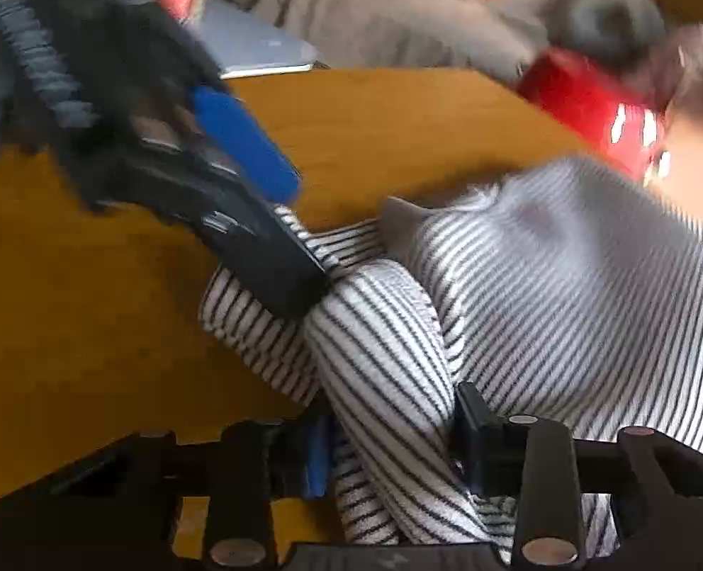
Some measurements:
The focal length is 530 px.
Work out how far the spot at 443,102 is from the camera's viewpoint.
Roughly 45.7 cm.
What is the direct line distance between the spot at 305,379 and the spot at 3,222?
Roughly 15.5 cm.
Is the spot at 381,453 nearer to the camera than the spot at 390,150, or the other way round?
The spot at 381,453.
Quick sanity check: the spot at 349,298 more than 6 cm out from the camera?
Yes.
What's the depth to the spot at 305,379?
Roughly 17.0 cm.
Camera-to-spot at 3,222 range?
Roughly 19.7 cm.
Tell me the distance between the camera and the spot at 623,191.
Roughly 28.4 cm.
